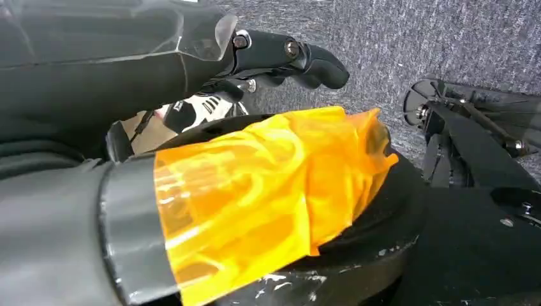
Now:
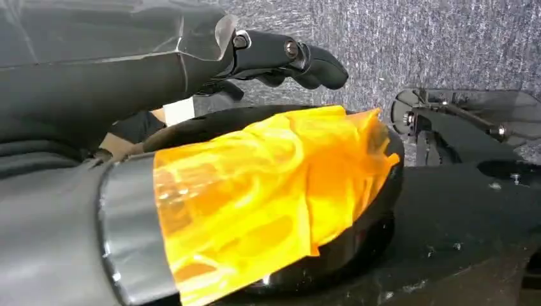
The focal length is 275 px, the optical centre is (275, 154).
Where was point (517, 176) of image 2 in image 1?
[528, 207]
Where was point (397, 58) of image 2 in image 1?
[421, 44]
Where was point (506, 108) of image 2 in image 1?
[525, 114]
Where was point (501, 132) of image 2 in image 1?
[518, 147]
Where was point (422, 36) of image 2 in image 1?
[452, 24]
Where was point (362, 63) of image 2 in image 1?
[382, 45]
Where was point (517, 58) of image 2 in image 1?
out of view
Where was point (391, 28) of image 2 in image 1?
[419, 10]
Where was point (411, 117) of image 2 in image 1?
[424, 111]
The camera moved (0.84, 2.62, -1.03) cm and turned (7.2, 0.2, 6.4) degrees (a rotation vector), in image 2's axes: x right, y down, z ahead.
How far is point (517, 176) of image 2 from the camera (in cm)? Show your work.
In image 1: (528, 207)
Lens distortion: small
With the camera's turn undone = (528, 207) rotated by (-7.2, -0.2, -6.4) degrees = (539, 214)
Disparity in y = 214 - 176 = 38 px
Pixels from centre = 214 - 154 = 60 px
Depth = (focal length * move down - pixels from centre * move ahead) / disparity = (275 * 2.62 - 60 * (-1.03)) / 38 = (720.5 - (-61.8)) / 38 = 782.3 / 38 = 20.6 cm
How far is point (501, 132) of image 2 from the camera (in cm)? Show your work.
In image 1: (518, 147)
Lens distortion: small
With the camera's turn undone = (518, 147) rotated by (-7.2, -0.2, -6.4) degrees = (516, 155)
Disparity in y = 155 - 132 = 23 px
Pixels from centre = 155 - 154 = 1 px
Depth = (focal length * move down - pixels from centre * move ahead) / disparity = (275 * 2.62 - 1 * (-1.03)) / 23 = (720.5 - (-1.03)) / 23 = 721.53 / 23 = 31.4 cm
